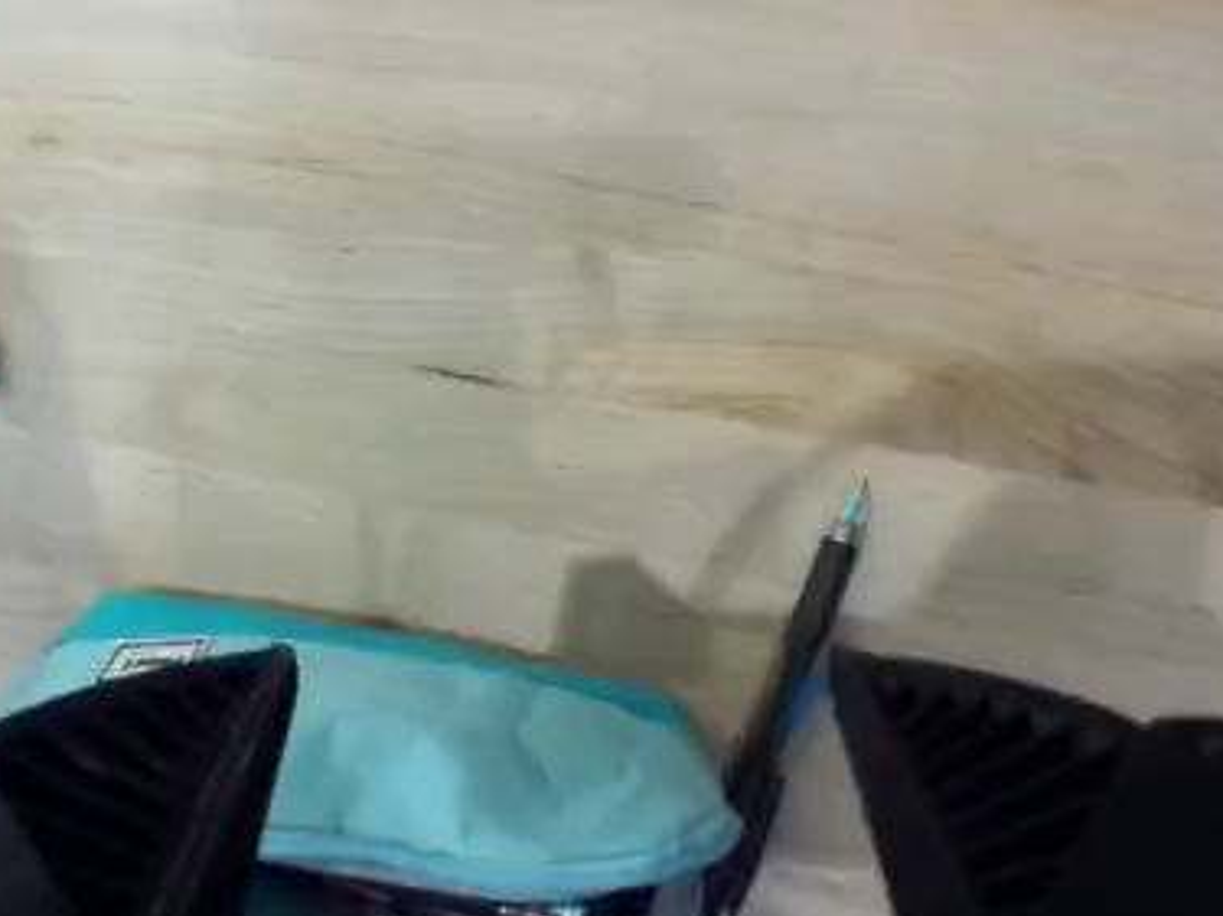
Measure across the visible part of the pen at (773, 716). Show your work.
True size: about 12.7 cm
Edges: (710, 914), (839, 514)
Size in the image = sqrt((839 - 710)^2 + (914 - 514)^2) = 420 px
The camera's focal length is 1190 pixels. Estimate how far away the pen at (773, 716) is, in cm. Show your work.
Depth = focal length * true size / size in the image = 1190 * 12.7 / 420 = 36.0 cm
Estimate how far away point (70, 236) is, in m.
0.417
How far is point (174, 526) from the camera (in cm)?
41.2
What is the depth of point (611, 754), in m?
0.324
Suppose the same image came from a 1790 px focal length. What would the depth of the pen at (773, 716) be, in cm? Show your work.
Depth = focal length * true size / size in the image = 1790 * 12.7 / 420 = 54.1 cm
